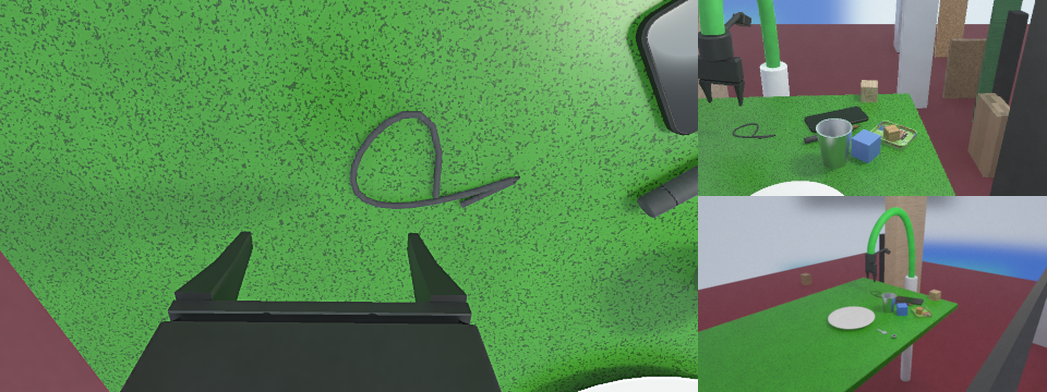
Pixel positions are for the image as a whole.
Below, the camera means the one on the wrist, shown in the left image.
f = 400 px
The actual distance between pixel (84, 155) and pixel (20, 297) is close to 173.5 cm.
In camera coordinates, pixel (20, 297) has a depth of 153.6 cm.
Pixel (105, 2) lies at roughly 21.3 cm from the camera.
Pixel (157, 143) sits 24.9 cm from the camera.
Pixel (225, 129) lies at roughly 24.4 cm from the camera.
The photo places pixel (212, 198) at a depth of 26.6 cm.
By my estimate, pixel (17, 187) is 26.4 cm from the camera.
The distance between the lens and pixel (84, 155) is 25.3 cm.
